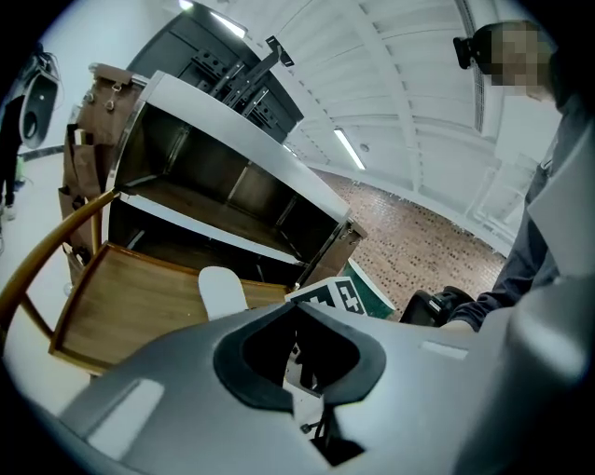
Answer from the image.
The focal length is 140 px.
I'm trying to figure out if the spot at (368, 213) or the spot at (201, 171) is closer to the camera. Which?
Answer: The spot at (201, 171) is nearer the lens.
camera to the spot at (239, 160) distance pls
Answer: Around 0.642 metres.
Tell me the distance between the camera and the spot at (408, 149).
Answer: Around 1.928 metres.
